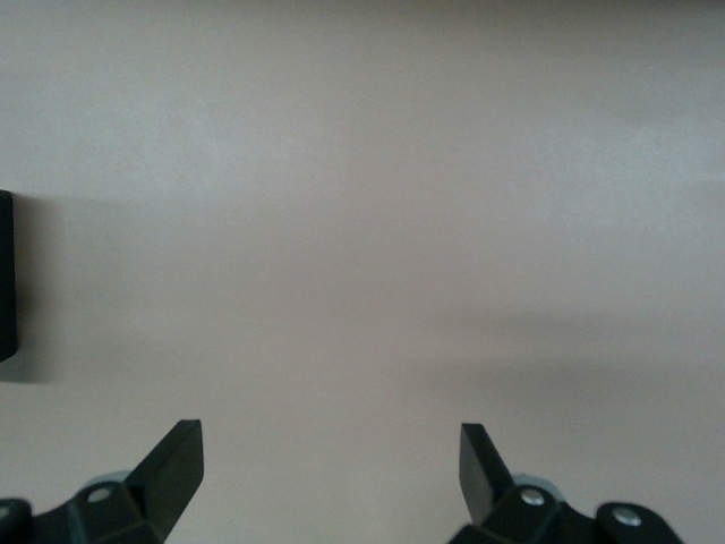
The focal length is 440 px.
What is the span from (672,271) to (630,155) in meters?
0.163

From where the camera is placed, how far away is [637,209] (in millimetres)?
564

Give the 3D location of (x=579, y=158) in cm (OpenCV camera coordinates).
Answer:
(27.3, -14.7, 55.5)

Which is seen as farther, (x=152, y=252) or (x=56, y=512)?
(x=152, y=252)

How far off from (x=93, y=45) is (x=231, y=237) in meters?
0.290

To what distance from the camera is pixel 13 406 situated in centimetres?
60.4

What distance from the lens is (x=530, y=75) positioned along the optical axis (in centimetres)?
54.3

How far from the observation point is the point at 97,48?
541 mm

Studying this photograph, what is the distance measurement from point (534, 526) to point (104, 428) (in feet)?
2.205

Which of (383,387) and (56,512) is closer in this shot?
(56,512)

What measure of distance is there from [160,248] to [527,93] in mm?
511

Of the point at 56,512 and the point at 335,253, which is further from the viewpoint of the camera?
the point at 335,253

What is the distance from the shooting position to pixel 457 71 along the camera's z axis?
0.543 meters

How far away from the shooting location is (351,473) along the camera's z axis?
0.615 m

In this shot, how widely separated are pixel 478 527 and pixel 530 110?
0.556 m

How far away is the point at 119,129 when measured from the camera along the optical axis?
0.554 meters

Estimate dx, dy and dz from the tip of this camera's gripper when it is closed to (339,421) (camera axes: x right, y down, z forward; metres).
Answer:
(-0.025, 0.144, 0.441)

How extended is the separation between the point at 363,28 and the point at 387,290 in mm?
328

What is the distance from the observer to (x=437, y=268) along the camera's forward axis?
57.5 centimetres

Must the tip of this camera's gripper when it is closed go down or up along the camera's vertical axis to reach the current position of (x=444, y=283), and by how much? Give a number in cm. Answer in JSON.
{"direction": "up", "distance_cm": 4.6}

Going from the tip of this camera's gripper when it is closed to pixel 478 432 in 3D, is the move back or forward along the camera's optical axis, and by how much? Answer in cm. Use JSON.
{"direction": "back", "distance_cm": 2.8}

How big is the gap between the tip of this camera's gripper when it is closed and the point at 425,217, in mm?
433

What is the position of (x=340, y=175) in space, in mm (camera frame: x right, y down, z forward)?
(-32, -126, 560)

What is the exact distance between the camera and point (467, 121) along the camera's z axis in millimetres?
551

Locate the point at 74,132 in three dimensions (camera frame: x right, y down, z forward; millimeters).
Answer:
(-372, -181, 555)
